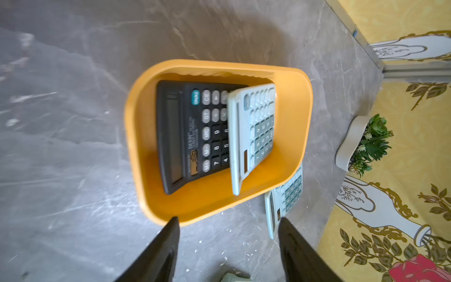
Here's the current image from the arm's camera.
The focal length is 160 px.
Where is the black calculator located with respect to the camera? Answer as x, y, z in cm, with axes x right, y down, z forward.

-4.0, -3.6, 18.4

